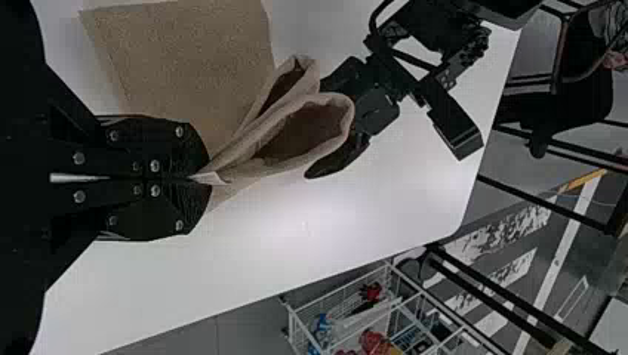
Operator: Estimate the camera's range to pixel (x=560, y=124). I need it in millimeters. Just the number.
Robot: 1730
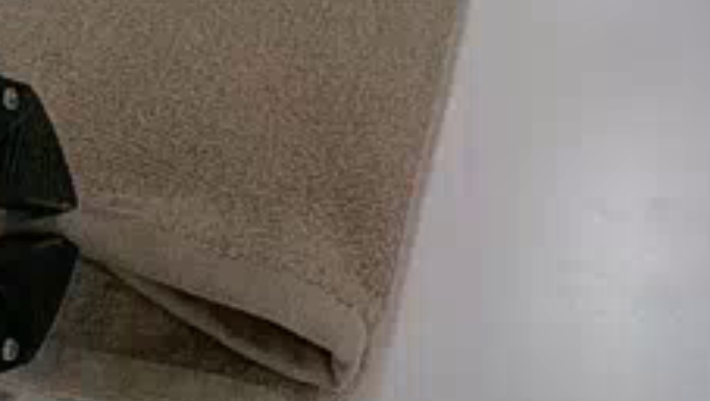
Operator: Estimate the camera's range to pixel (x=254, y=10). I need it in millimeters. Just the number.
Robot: 302
